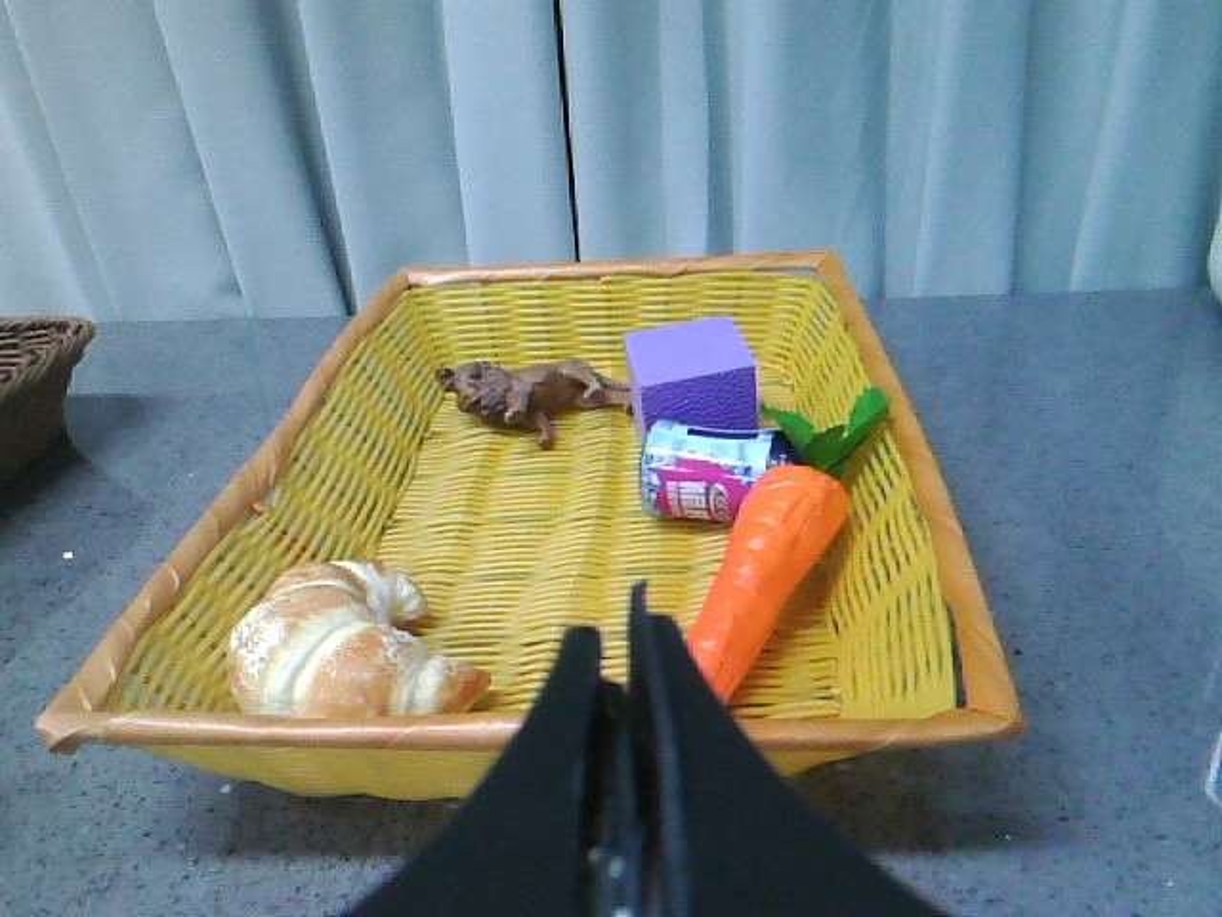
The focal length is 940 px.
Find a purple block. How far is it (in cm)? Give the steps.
Position in the image: (694, 371)
Edge pixels: (632, 385), (757, 370)
Apparent span = sqrt((757 - 632)^2 + (385 - 370)^2) = 126 px
Real span ≈ 6.3 cm
Distance from the camera = focal length * real span / apparent span = 940 * 6.3 / 126 = 47.0 cm
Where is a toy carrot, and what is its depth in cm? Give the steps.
Position in the image: (795, 511)
Edge pixels: (736, 519), (824, 553)
Apparent span = sqrt((824 - 736)^2 + (553 - 519)^2) = 94 px
Real span ≈ 3.7 cm
Distance from the camera = focal length * real span / apparent span = 940 * 3.7 / 94 = 37.0 cm
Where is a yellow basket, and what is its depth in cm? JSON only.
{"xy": [527, 543], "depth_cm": 45.7}
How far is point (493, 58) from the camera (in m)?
0.663
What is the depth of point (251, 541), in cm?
39.9
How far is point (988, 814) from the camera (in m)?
0.312
